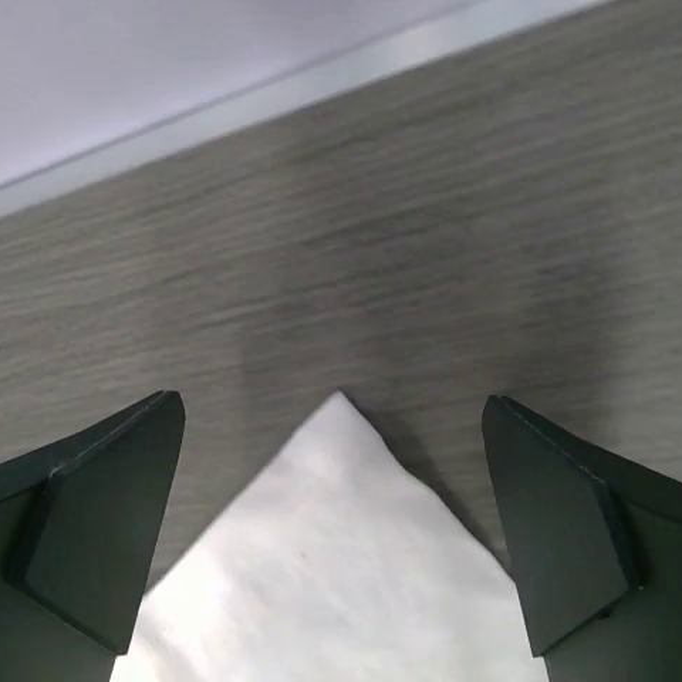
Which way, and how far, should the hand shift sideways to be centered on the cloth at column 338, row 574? right by 0.3 cm
